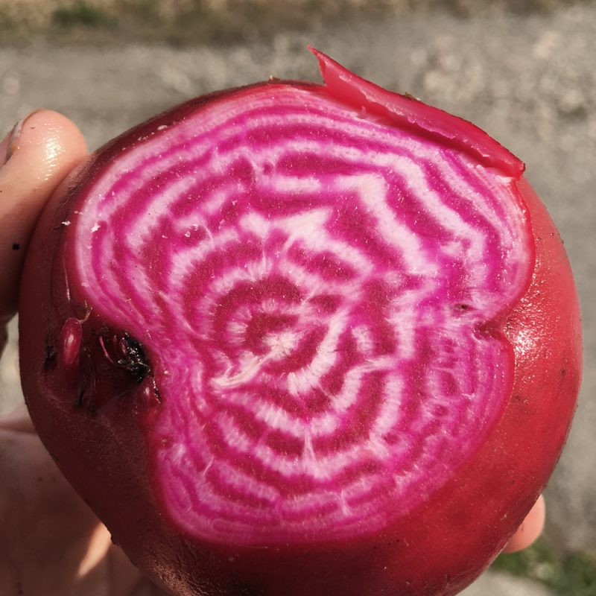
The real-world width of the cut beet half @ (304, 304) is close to 78 millimeters.
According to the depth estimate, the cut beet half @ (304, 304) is 186 millimeters from the camera.
